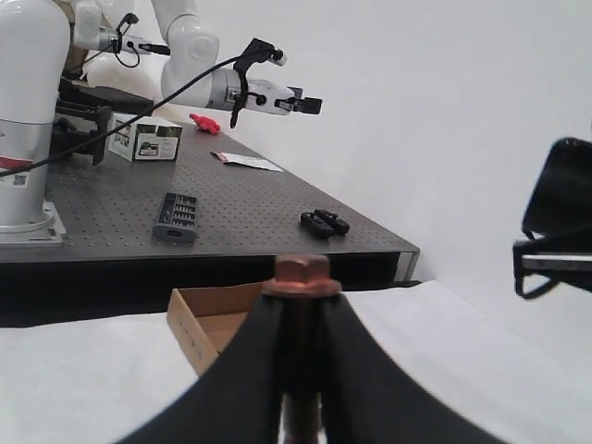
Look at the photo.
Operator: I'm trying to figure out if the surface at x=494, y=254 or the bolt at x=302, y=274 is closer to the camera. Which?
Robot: bolt at x=302, y=274
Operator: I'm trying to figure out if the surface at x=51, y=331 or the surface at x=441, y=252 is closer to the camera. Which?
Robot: surface at x=51, y=331
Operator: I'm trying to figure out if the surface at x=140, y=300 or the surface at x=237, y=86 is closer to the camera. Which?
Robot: surface at x=140, y=300
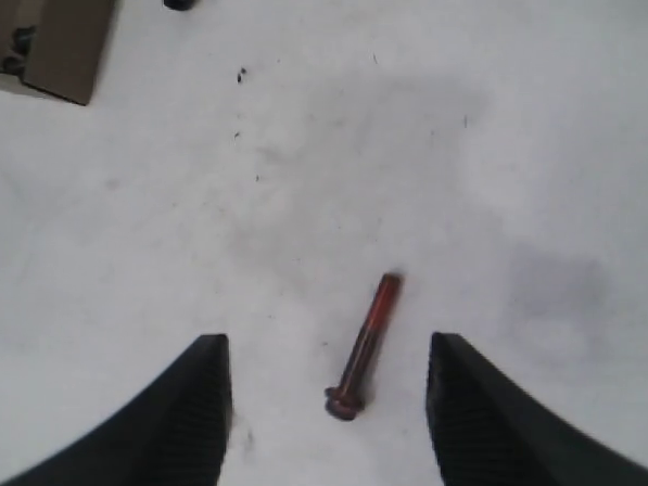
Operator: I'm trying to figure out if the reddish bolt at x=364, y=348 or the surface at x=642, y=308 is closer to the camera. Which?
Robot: surface at x=642, y=308
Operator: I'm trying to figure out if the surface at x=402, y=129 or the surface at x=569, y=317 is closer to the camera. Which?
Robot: surface at x=569, y=317
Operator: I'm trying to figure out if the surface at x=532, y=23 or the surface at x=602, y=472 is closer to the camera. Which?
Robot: surface at x=602, y=472
